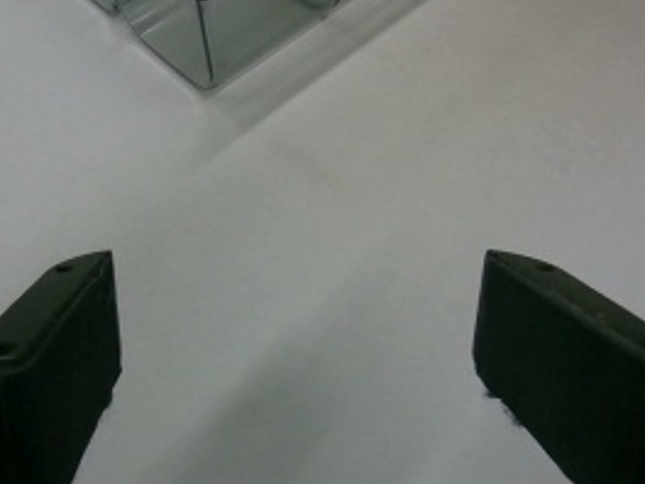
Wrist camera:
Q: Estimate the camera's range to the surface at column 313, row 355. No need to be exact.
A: Relative to the camera, the surface at column 313, row 355 sits at a depth of 0.15 m.
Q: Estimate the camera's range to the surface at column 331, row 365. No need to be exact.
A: Relative to the camera, the surface at column 331, row 365 sits at a depth of 0.15 m.
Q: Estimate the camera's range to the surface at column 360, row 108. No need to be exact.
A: Relative to the camera, the surface at column 360, row 108 sits at a depth of 0.20 m.
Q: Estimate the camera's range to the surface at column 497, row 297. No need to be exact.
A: Relative to the camera, the surface at column 497, row 297 sits at a depth of 0.10 m.
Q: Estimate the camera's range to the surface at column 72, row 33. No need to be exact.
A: Relative to the camera, the surface at column 72, row 33 sits at a depth of 0.21 m.
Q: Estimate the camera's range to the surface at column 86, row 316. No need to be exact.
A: Relative to the camera, the surface at column 86, row 316 sits at a depth of 0.08 m.
